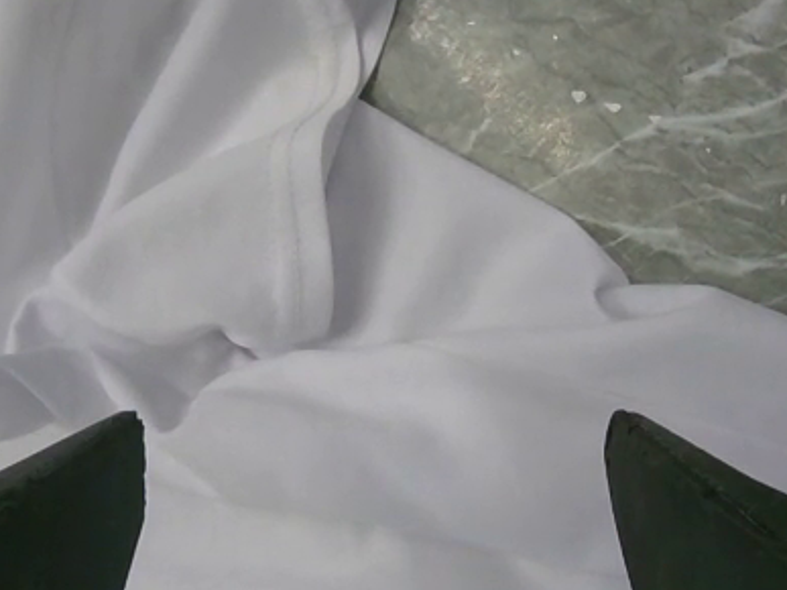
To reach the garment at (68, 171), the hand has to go left.
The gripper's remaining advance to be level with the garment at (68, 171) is 12 cm.
